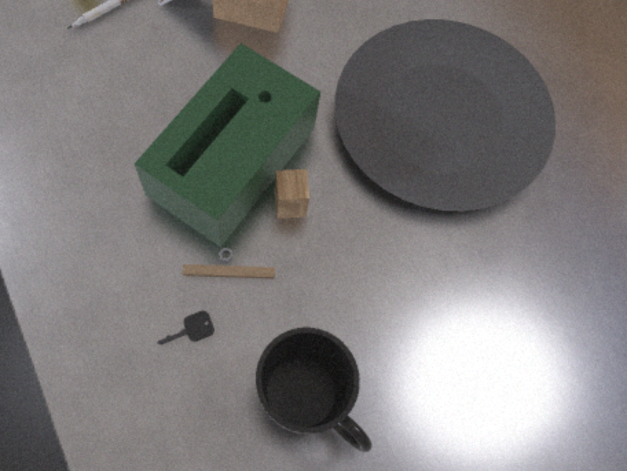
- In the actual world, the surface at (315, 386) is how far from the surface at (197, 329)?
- ~0.123 meters
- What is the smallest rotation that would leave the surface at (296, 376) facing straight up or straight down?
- ~0°
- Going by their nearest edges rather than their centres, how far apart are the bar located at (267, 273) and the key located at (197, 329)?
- ~0.035 meters
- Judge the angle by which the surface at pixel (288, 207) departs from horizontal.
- ~90°
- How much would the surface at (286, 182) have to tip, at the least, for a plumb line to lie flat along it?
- ~90°
